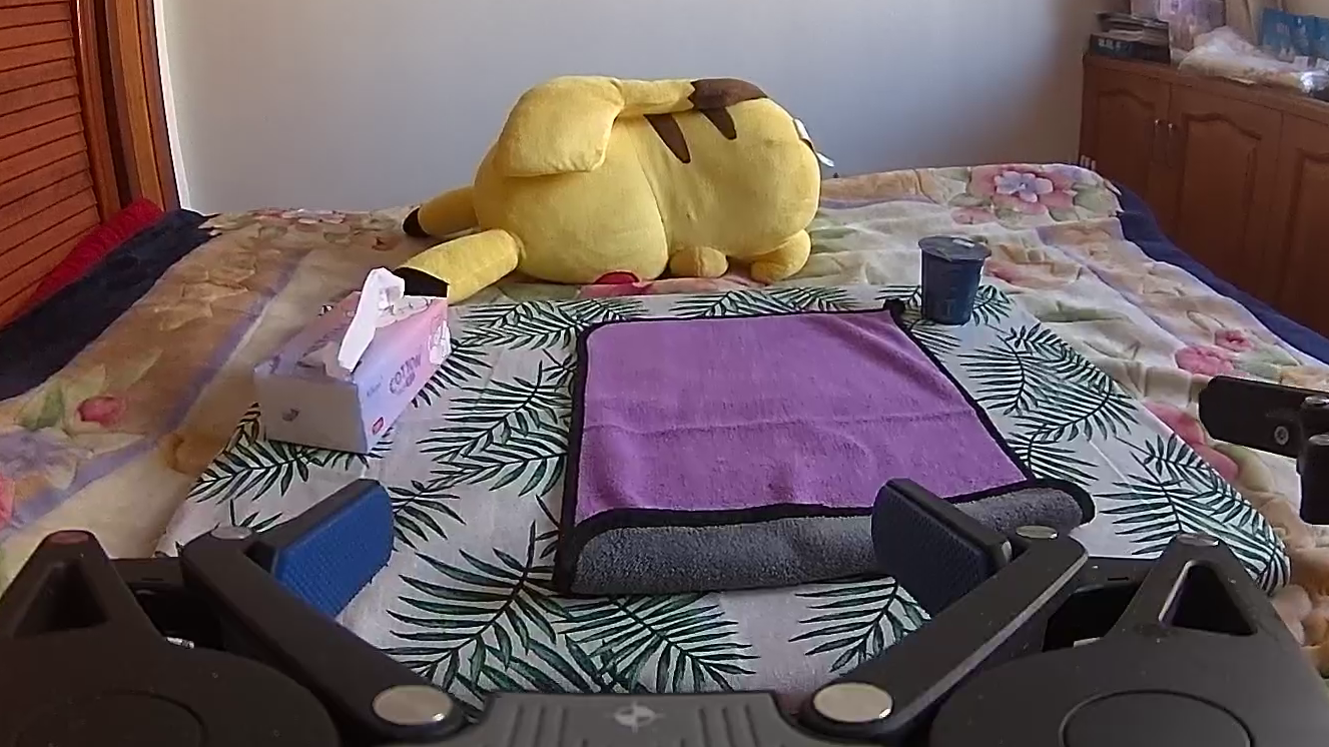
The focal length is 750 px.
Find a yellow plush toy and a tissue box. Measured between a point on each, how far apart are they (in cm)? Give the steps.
Yellow plush toy: at (694, 177), depth ≈ 77.8 cm
Tissue box: at (344, 413), depth ≈ 44.5 cm
Gap in the image plane ≈ 32.0 cm
Depth gap = 77.8 − 44.5 = 33.3 cm
Distance = √(gap in the image plane² + depth gap²) = √(32.0² + 33.3²) = 46.2 cm
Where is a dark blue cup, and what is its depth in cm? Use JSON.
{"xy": [950, 263], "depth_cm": 60.4}
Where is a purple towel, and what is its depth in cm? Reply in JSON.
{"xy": [717, 426], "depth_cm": 47.7}
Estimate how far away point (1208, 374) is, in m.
0.542
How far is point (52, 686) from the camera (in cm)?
4.9
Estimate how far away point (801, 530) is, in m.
0.356
